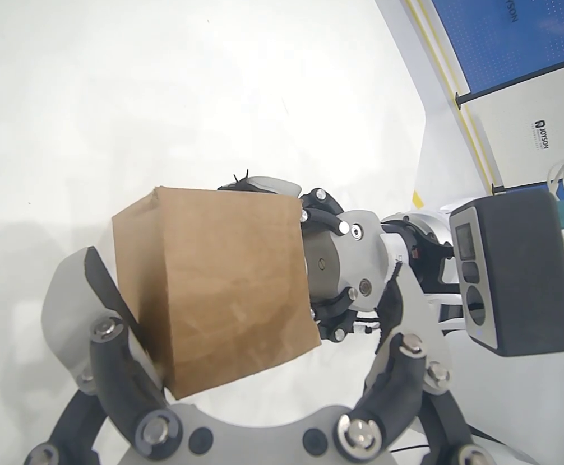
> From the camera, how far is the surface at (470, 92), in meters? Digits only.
2.867
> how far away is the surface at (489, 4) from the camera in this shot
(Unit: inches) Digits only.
87.2
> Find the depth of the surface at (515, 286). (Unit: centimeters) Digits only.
11.0
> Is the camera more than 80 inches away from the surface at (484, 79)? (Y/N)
Y
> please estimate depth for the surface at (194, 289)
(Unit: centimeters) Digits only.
9.9
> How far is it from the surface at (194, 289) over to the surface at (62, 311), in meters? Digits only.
0.042
